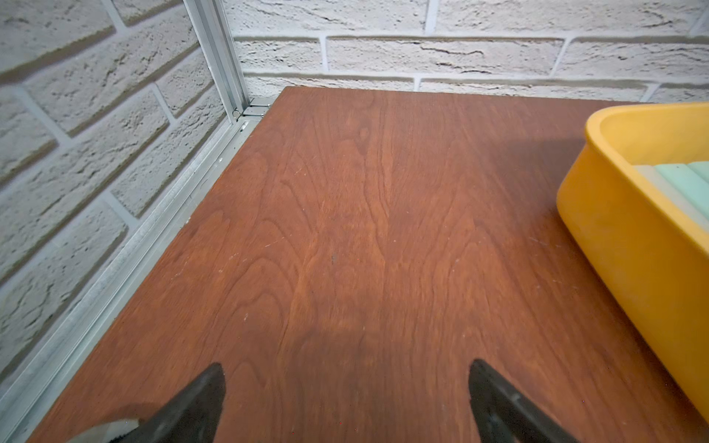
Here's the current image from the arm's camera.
- Still short of the yellow storage box seen at column 643, row 245 after the jaws advance 30 mm straight ahead? (Y/N)
= Y.
- What planar move lines the claw up with the yellow storage box seen at column 643, row 245, no forward motion (mm)?
= 173 right / 12 up
